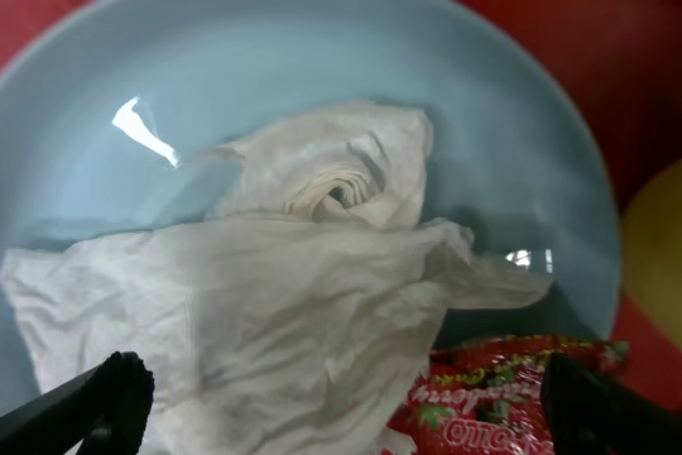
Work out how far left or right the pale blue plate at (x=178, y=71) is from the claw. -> left: 4.1cm
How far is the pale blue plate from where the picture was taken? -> about 10.1cm
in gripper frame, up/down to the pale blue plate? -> up: 6.3cm
